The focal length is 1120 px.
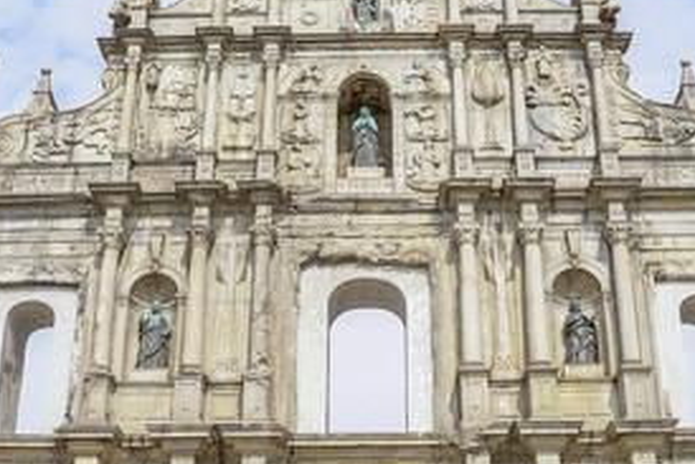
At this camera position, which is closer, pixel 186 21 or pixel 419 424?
pixel 419 424

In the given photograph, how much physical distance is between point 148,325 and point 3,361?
2.50 m

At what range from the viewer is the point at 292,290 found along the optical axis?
17778 millimetres

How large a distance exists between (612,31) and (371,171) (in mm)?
4916

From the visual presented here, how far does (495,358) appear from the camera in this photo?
1690 centimetres

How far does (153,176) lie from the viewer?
61.7 ft

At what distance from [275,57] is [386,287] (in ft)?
15.2

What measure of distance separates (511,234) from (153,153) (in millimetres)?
6118

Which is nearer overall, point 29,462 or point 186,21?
point 29,462

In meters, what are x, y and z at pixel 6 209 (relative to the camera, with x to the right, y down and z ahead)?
(-5.59, -0.35, 18.71)

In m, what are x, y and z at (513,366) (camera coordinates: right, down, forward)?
(2.52, 2.03, 16.85)

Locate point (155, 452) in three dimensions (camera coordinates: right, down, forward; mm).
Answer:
(-2790, 3210, 16199)

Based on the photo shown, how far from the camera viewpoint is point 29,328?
62.3 feet

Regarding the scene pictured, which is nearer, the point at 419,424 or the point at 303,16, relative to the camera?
the point at 419,424

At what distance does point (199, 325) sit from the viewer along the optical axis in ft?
56.1

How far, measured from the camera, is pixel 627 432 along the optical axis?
15.6m

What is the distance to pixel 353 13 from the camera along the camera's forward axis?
67.9 ft

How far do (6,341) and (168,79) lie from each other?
533 cm

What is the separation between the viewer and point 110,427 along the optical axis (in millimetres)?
16037

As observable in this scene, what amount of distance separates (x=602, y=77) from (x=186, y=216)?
7401 millimetres

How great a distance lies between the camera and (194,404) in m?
16.4
